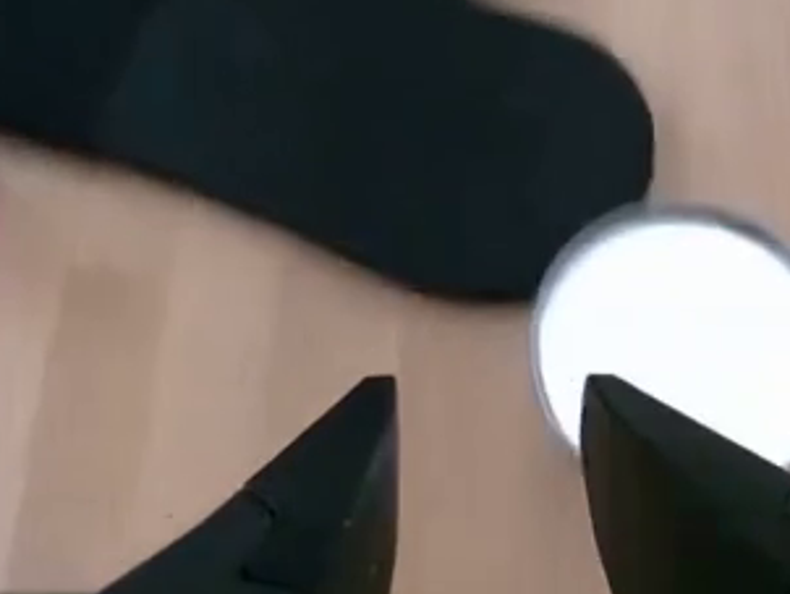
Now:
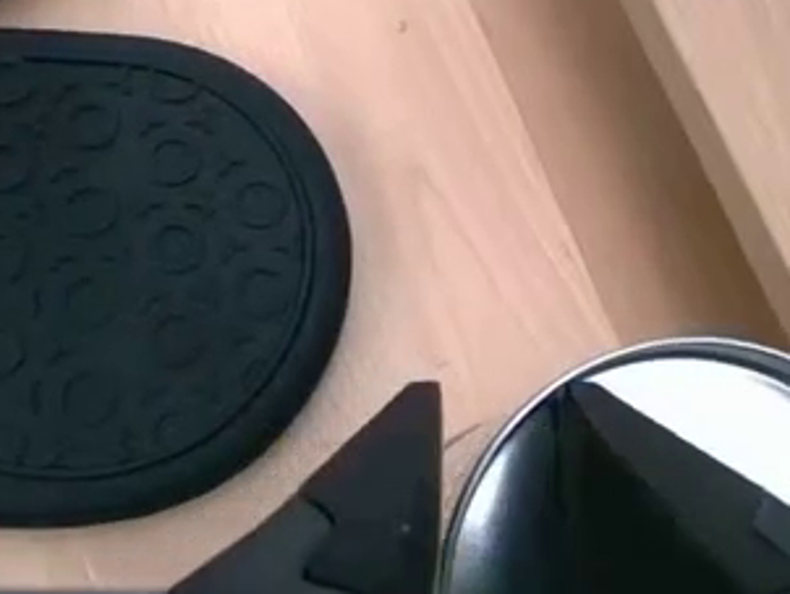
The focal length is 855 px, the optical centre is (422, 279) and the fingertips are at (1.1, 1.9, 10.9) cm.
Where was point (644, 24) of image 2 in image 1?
out of view
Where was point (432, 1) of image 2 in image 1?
[770, 45]
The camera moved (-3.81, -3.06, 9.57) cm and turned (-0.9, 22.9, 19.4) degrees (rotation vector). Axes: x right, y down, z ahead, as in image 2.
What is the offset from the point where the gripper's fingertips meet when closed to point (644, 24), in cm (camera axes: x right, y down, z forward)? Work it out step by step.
Match in image 1: out of view, so can't triangulate
Depth by eye ≈ 18.2 cm
Right of the camera = (x − centre x) × depth / focal length = (644 − 422) × 18.2 / 855 = 4.7 cm
Down from the camera = (y − centre y) × depth / focal length = (24 − 279) × 18.2 / 855 = -5.4 cm
From the fingertips = (right, down, depth) − fingertips = (4.7, -5.4, 18.2) − (1.1, 1.9, 10.9) = (3.6, -7.3, 7.3) cm
Between the fingers? no
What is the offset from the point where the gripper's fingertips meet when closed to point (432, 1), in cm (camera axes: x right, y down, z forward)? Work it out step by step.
Match in image 1: (770, 45)
Lens distortion: small
Without the rotation = (770, 45) rotated by (0.9, -22.9, -19.4) degrees = (325, 3)
Disparity in x = 325 − 432 = -107 px
Pixels from centre = 325 − 422 = -97 px
Depth = (focal length × move right − pixels from centre × move ahead) / disparity = (855 × (-3.81) − (-97) × 9.57) / (-107) = (-3257.55 − (-928.29)) / (-107) = -2329.26 / (-107) = 21.8 cm
Right of the camera = (x − centre x) × depth / focal length = (432 − 422) × 21.8 / 855 = 0.3 cm
Down from the camera = (y − centre y) × depth / focal length = (1 − 279) × 21.8 / 855 = -7.1 cm
From the fingertips = (right, down, depth) − fingertips = (0.3, -7.1, 21.8) − (1.1, 1.9, 10.9) = (-0.8, -9.0, 10.9) cm
Between the fingers? no
